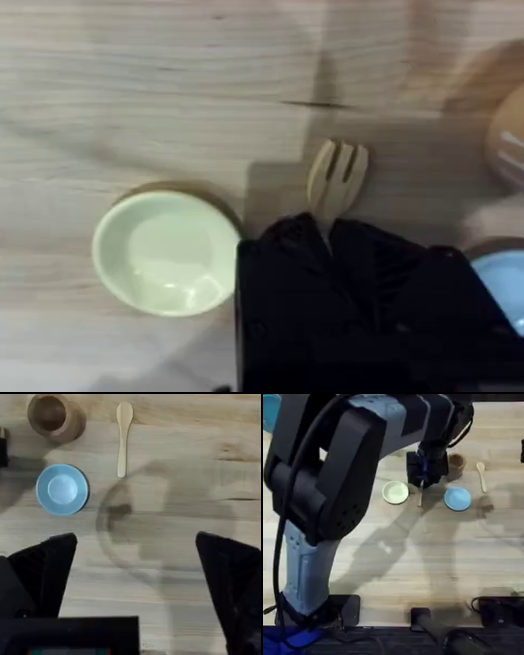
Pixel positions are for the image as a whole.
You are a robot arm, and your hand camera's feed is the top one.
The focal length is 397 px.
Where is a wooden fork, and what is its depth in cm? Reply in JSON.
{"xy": [335, 182], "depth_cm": 19.4}
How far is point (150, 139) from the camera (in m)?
0.190
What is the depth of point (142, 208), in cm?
19.7
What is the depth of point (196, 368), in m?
0.263
